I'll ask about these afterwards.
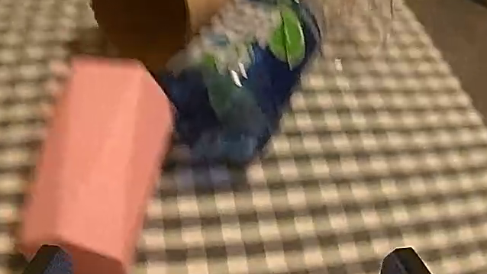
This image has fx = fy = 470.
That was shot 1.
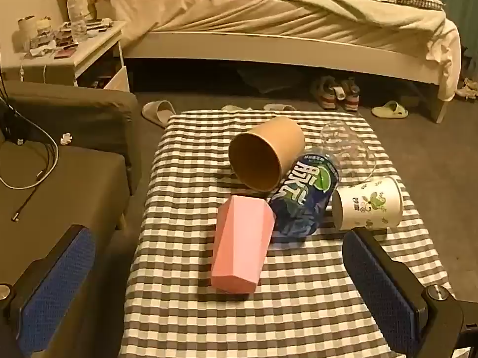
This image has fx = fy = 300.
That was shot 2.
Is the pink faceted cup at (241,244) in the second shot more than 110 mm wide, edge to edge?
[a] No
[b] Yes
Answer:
[a]
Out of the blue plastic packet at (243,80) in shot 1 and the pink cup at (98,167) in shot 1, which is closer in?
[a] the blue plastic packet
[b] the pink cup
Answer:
[b]
